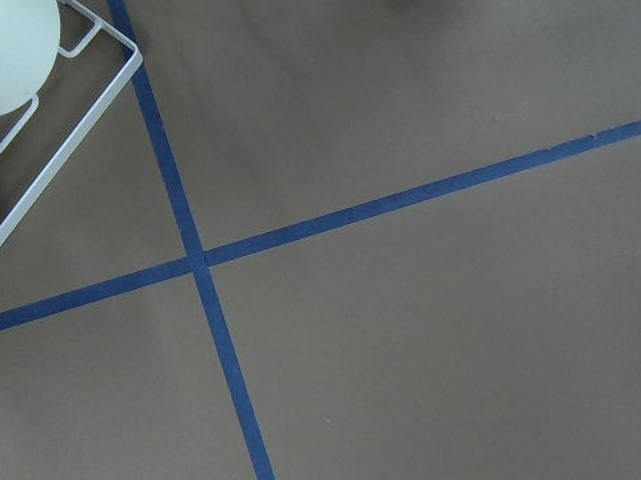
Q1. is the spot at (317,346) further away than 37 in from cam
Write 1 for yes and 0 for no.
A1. 0

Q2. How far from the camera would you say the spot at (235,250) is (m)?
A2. 0.38 m

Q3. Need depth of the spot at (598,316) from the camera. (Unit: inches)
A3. 15 in

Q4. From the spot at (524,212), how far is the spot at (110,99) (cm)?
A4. 26 cm

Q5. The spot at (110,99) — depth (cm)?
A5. 38 cm

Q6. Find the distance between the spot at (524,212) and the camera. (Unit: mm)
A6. 395 mm

